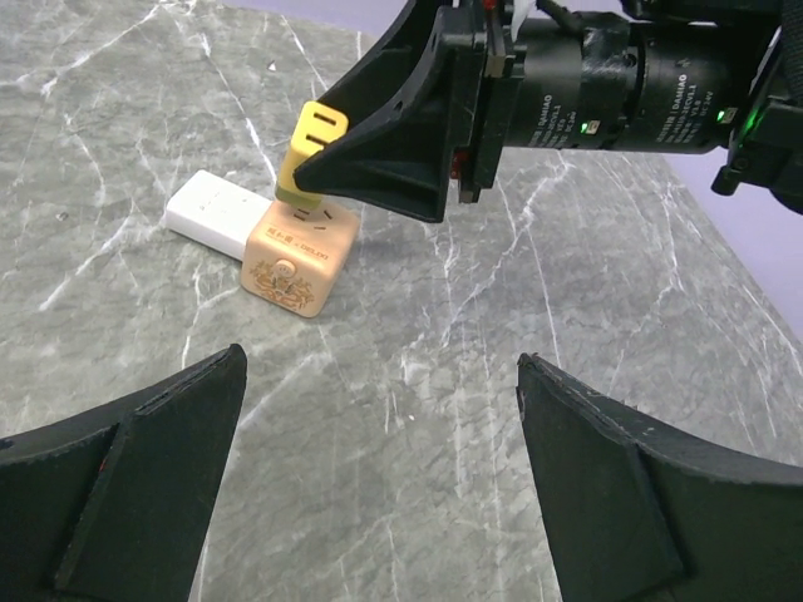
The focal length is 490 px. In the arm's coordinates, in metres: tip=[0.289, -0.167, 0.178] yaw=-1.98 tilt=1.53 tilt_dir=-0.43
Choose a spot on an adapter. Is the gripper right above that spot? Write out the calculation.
Adapter: pixel (291, 250)
Where the gripper would land: (264, 497)
Offset right in the image ≈ -0.019 m (measured in the arm's xy plane; from this camera angle, the point appears right of the landing spot)
Offset up in the image ≈ 0.126 m
Image right, in the arm's axes = (cos(yaw), sin(yaw)) = (cos(-1.98), sin(-1.98)) = (-0.398, -0.917)
Image up, in the arm's axes = (-sin(yaw), cos(yaw)) = (0.917, -0.398)
Move = offset right · image right + offset up · image up = -0.019 · (-0.398, -0.917) + 0.126 · (0.917, -0.398) = (0.123, -0.033) m
Target = tip + move = (0.289, -0.167) + (0.123, -0.033) = (0.412, -0.200) m
Distance to move = √(0.123² + (-0.033)²) = 0.127 m
Lined up (within 0.02 m)? 0.127 ≥ 0.02, so no
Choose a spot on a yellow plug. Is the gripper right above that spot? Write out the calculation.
Yellow plug: pixel (321, 124)
Where the gripper would land: (264, 497)
Offset right in the image ≈ -0.025 m (measured in the arm's xy plane; from this camera angle, the point appears right of the landing spot)
Offset up in the image ≈ 0.158 m
Image right, in the arm's axes = (cos(yaw), sin(yaw)) = (cos(-1.98), sin(-1.98)) = (-0.398, -0.917)
Image up, in the arm's axes = (-sin(yaw), cos(yaw)) = (0.917, -0.398)
Move = offset right · image right + offset up · image up = -0.025 · (-0.398, -0.917) + 0.158 · (0.917, -0.398) = (0.155, -0.040) m
Target = tip + move = (0.289, -0.167) + (0.155, -0.040) = (0.444, -0.207) m
Distance to move = √(0.155² + (-0.040)²) = 0.160 m
Lined up (within 0.02 m)? 0.160 ≥ 0.02, so no
